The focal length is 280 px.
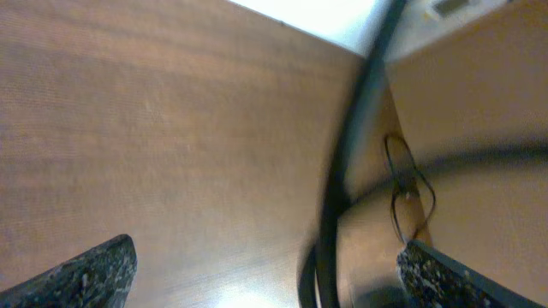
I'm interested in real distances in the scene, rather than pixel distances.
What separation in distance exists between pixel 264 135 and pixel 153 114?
165 mm

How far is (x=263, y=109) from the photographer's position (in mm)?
440

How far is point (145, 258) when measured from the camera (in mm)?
276

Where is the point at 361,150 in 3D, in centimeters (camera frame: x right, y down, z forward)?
(19.2, -1.0, 61.3)

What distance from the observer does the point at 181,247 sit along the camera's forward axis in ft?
0.992

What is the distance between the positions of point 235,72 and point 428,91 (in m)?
0.593

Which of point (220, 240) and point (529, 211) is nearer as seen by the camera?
point (220, 240)

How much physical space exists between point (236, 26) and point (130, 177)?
29.6 centimetres

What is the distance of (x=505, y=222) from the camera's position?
0.637m

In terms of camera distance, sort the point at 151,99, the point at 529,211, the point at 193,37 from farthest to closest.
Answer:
the point at 529,211 > the point at 193,37 > the point at 151,99

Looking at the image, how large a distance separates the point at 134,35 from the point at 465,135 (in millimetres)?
753

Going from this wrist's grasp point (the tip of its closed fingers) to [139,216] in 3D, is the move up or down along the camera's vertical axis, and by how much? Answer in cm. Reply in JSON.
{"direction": "down", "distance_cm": 2.9}

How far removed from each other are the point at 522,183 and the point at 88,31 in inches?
33.29

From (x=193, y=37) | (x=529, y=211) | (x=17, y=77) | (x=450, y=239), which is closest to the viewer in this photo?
(x=17, y=77)

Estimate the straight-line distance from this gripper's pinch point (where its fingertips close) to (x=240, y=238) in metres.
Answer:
0.273

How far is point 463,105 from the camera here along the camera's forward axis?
2.301 ft

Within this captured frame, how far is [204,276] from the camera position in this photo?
31.1cm

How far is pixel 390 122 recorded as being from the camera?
75.9 cm

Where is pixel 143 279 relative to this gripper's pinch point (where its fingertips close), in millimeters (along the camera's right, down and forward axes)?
(-128, 89, 175)

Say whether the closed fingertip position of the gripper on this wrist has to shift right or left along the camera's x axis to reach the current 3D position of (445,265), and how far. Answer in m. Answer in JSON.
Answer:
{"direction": "right", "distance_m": 0.048}

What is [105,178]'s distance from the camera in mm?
271

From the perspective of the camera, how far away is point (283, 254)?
1.298 feet

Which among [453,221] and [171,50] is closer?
[171,50]

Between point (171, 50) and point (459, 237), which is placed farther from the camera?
point (459, 237)

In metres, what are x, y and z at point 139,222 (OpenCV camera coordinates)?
(-0.137, 0.069, 0.281)

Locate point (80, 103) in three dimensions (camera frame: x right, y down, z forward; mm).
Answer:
(-191, -50, 272)

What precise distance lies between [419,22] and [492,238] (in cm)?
53.3
